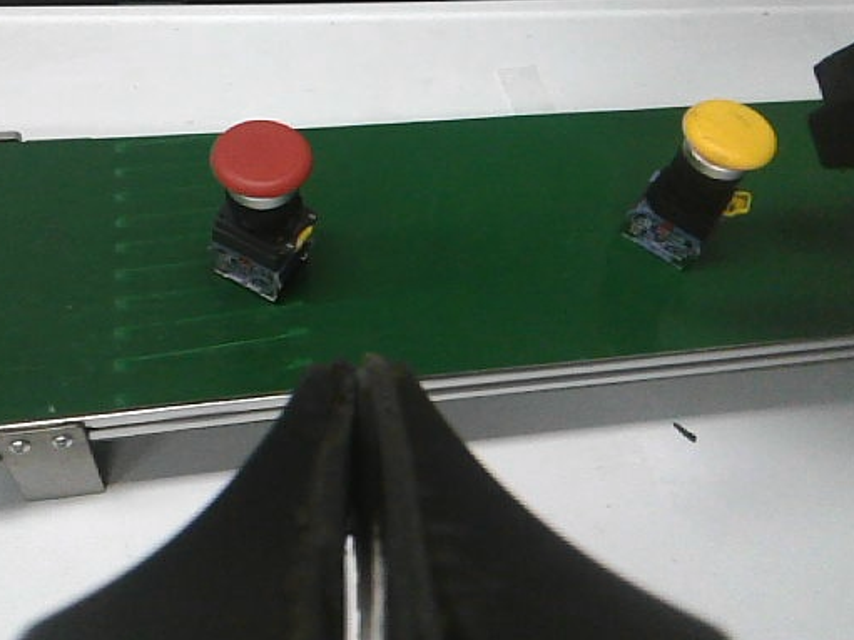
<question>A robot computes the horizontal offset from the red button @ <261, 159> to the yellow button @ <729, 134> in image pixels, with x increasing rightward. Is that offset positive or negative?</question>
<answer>positive</answer>
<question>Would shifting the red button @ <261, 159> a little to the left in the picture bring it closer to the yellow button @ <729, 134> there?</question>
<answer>no</answer>
